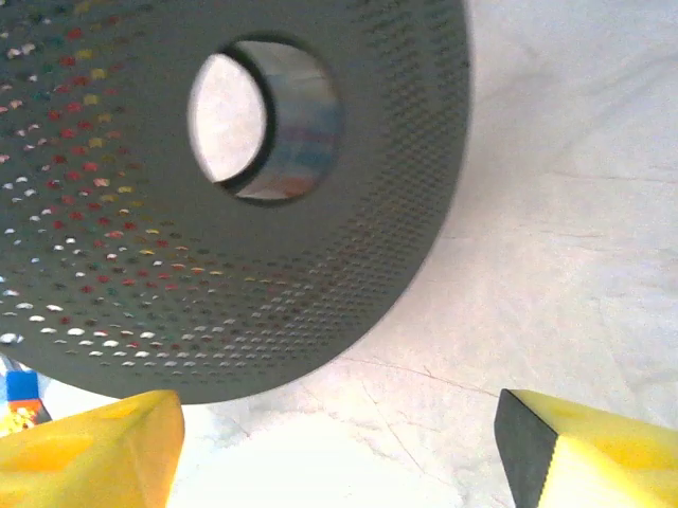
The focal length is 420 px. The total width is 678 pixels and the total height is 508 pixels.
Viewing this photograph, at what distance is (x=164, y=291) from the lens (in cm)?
12.5

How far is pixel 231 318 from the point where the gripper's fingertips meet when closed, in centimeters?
6.3

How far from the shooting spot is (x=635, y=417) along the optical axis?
179 millimetres

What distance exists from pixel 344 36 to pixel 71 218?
9.8 centimetres

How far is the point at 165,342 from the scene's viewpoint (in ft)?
0.425

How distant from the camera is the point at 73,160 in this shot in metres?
0.102

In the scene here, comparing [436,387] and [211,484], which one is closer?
[436,387]

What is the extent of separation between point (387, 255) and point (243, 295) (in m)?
0.065

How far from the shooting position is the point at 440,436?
223 millimetres

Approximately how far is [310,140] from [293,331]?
0.073 meters

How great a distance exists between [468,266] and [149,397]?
0.617ft

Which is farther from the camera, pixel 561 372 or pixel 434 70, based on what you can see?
pixel 561 372

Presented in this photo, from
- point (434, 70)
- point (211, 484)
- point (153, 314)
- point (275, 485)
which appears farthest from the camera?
point (211, 484)

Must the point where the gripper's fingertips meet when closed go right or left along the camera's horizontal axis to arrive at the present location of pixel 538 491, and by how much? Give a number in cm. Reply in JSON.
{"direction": "right", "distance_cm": 3.7}

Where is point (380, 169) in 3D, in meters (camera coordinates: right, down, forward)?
(0.018, -0.033, 0.159)

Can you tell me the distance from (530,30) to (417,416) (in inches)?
9.11

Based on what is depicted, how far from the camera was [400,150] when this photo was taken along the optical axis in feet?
0.532

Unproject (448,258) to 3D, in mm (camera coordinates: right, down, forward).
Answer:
(66, 2, 240)

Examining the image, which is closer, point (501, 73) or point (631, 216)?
point (631, 216)

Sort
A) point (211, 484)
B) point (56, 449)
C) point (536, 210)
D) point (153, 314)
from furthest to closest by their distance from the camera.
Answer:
1. point (211, 484)
2. point (536, 210)
3. point (153, 314)
4. point (56, 449)

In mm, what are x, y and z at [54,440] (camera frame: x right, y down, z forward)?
(-48, 32, 71)

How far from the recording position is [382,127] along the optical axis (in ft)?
0.504

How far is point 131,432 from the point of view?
73 millimetres

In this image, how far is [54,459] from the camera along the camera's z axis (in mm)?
71

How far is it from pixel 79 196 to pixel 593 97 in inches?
9.29

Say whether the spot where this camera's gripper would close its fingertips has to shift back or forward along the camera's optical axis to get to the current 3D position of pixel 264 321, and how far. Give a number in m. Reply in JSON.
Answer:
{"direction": "forward", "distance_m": 0.058}

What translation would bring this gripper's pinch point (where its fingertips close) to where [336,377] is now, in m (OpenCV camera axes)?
(0.000, 0.043, 0.174)
